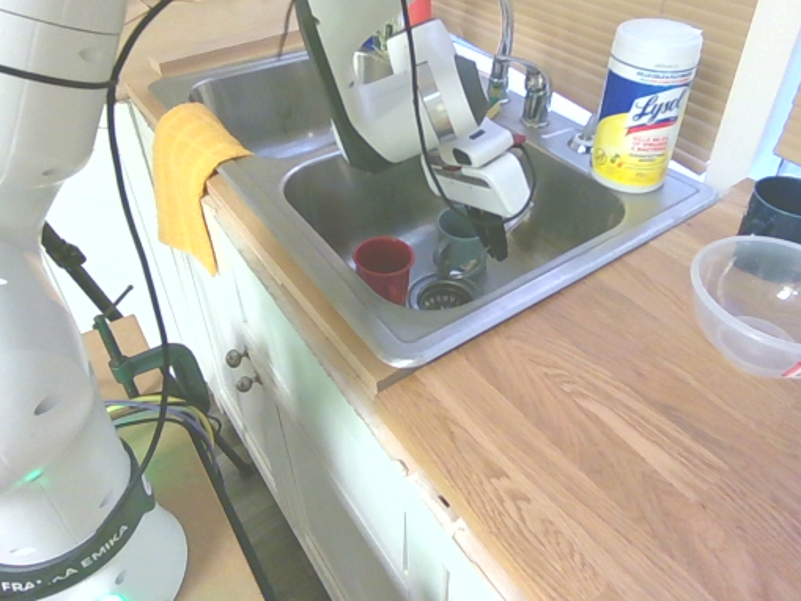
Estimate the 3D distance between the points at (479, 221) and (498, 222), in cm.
2.7
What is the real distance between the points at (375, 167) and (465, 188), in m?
0.171
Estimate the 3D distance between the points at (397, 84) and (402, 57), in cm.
7.8
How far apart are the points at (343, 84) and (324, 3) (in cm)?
10.5
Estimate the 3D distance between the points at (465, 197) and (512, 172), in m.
0.110
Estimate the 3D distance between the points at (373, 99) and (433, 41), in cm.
10.5
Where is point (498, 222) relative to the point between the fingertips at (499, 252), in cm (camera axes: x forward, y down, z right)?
-3.7, -4.4, -0.8
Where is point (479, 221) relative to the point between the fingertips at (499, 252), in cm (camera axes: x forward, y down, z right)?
-2.8, -4.6, -3.3
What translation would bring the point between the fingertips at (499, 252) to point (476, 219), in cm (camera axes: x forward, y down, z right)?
-2.2, -4.8, -3.7
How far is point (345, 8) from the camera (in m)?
0.531
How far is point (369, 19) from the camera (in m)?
0.548
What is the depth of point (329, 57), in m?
0.588
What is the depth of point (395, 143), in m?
0.691
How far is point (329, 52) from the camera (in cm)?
58.2
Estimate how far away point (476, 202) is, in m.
0.838
